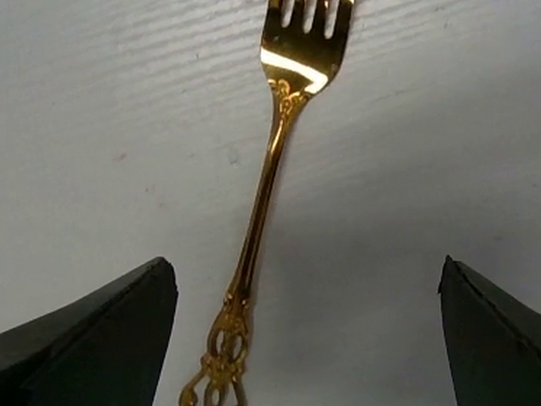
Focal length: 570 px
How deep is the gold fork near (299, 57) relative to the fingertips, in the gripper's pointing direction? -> 2.7 in.
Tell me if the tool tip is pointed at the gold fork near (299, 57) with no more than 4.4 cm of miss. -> Yep.
